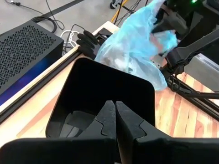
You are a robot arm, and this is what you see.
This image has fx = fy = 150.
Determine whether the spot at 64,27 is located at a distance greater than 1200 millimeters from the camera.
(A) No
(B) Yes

B

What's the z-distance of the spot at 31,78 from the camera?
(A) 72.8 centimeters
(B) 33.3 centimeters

A

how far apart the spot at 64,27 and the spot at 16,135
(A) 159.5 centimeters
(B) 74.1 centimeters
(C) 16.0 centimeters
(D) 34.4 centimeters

A

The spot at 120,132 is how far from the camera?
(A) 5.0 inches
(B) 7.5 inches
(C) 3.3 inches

C

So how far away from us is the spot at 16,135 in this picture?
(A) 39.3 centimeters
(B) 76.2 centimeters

A

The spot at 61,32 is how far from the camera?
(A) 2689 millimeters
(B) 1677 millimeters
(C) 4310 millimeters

B

